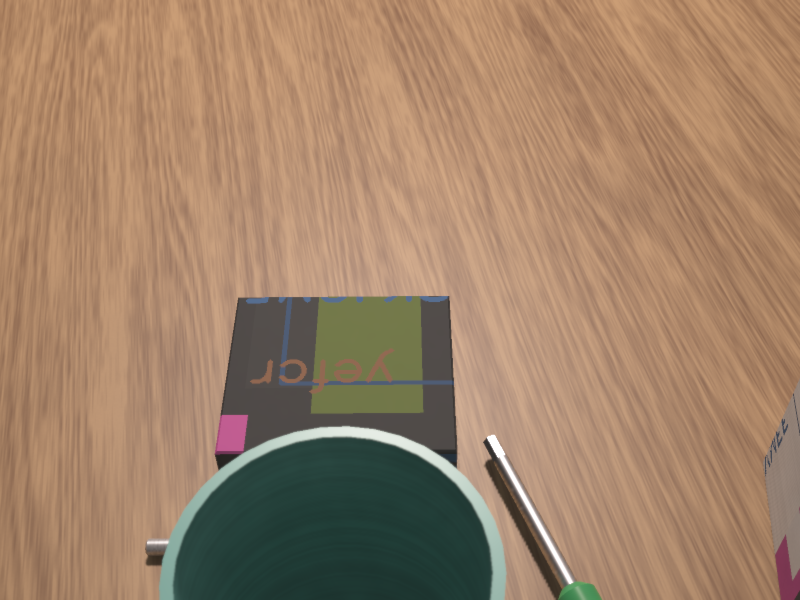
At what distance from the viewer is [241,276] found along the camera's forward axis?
44.4cm

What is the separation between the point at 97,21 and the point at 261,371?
0.32 meters

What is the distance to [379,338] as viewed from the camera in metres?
0.38

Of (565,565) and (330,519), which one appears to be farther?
(565,565)

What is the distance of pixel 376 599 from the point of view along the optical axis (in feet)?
1.02

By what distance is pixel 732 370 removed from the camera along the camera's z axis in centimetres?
40.5

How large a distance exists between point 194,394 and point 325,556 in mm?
127

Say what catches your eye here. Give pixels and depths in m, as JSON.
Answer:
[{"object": "box", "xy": [339, 370], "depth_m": 0.371}]

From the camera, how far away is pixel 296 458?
255 mm

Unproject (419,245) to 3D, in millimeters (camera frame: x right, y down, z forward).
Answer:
(9, -25, 457)

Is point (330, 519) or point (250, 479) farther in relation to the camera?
point (330, 519)

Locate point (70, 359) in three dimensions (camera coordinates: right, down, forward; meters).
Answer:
(-0.135, 0.024, 0.411)

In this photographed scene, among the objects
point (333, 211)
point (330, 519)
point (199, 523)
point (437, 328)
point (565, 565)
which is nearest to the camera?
point (199, 523)

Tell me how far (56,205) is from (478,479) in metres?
0.25

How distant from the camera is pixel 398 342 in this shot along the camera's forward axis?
14.97 inches

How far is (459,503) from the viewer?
0.804ft

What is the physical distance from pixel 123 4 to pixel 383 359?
345 millimetres

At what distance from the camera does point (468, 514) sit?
0.24 m
